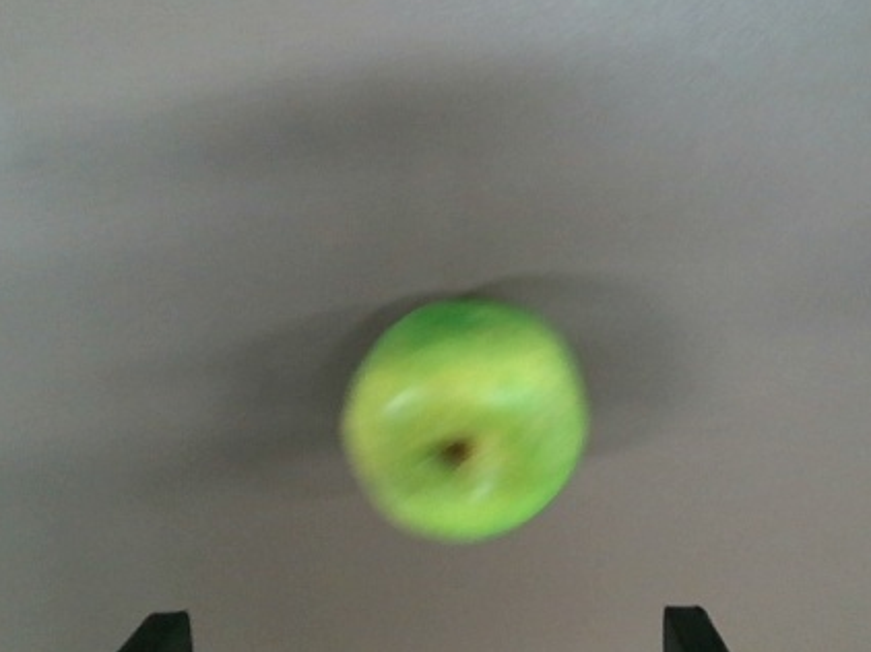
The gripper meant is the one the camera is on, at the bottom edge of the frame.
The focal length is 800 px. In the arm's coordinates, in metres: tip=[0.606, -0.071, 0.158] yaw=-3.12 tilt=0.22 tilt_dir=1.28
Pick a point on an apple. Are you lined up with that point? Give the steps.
Apple: at (465, 407)
Spot straight below the gripper: (466, 417)
Error right in the picture ≈ 0.000 m
Error up in the picture ≈ 0.003 m
Picture right, in the arm's axes = (cos(yaw), sin(yaw)) = (cos(-3.12), sin(-3.12)) = (-1.000, -0.022)
Picture up, in the arm's axes = (-sin(yaw), cos(yaw)) = (0.022, -1.000)
Move = error right · picture right + error up · picture up = 0.000 · (-1.000, -0.022) + 0.003 · (0.022, -1.000) = (0.000, -0.003) m
New position = tip + move = (0.606, -0.071) + (0.000, -0.003) = (0.606, -0.074) m
Distance to move = √(0.000² + (-0.003)²) = 0.003 m
Lined up (within 0.02 m)? 0.003 < 0.02, so yes
